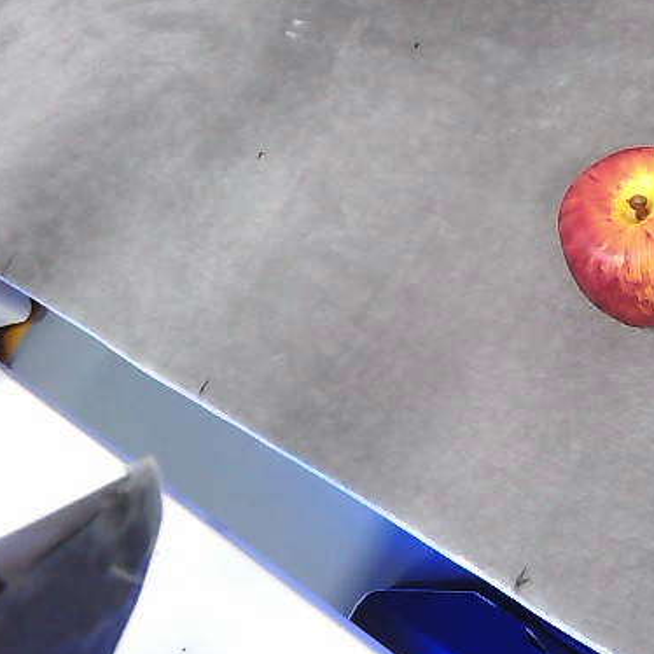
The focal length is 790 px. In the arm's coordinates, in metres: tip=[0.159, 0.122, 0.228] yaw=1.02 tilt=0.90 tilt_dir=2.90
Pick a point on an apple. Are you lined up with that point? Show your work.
Apple: at (646, 235)
Spot straight below the gripper: (625, 638)
Offset right in the picture ~ 0.033 m
Offset up in the picture ~ 0.141 m
Picture right, in the arm's axes = (cos(yaw), sin(yaw)) = (cos(1.02), sin(1.02)) = (0.523, 0.852)
Picture up, in the arm's axes = (-sin(yaw), cos(yaw)) = (-0.852, 0.523)
Move = offset right * picture right + offset up * picture up = 0.033 * (0.523, 0.852) + 0.141 * (-0.852, 0.523) = (-0.103, 0.102) m
Goal = tip + move = (0.159, 0.122) + (-0.103, 0.102) = (0.056, 0.224) m
Length of the move = sqrt((-0.103)**2 + 0.102**2) = 0.145 m
Lined up (within 0.02 m)? 0.145 >= 0.02, so no
